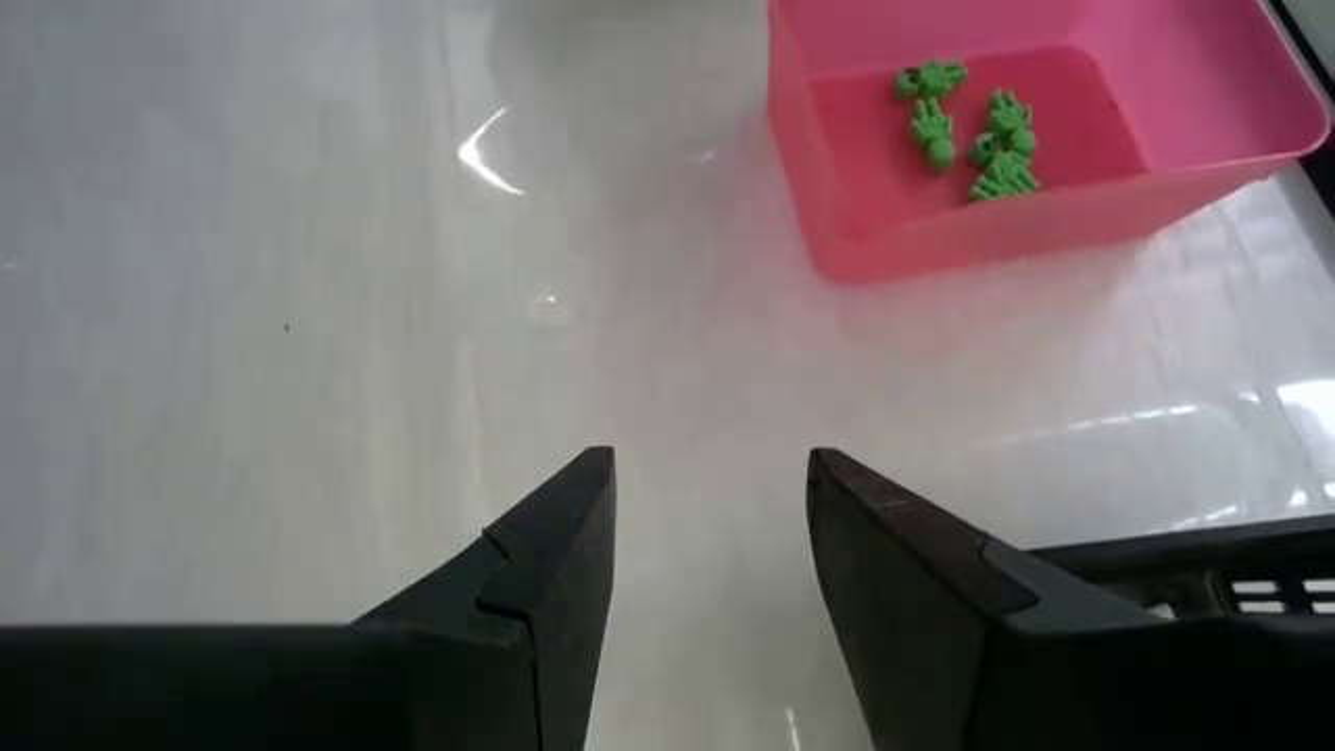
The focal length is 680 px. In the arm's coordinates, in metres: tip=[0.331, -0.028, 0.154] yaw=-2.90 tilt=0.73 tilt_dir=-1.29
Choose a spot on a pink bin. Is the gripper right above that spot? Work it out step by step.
Pink bin: at (1164, 86)
Where the gripper would land: (707, 578)
Error right in the image ≈ 0.207 m
Error up in the image ≈ 0.208 m
Image right, in the arm's axes = (cos(yaw), sin(yaw)) = (cos(-2.90), sin(-2.90)) = (-0.971, -0.239)
Image up, in the arm's axes = (-sin(yaw), cos(yaw)) = (0.239, -0.971)
Move = error right × image right + error up × image up = 0.207 × (-0.971, -0.239) + 0.208 × (0.239, -0.971) = (-0.151, -0.251) m
Target = tip + move = (0.331, -0.028) + (-0.151, -0.251) = (0.180, -0.279) m
Length of the move = √((-0.151)² + (-0.251)²) = 0.293 m
Lined up (within 0.02 m)? 0.293 ≥ 0.02, so no
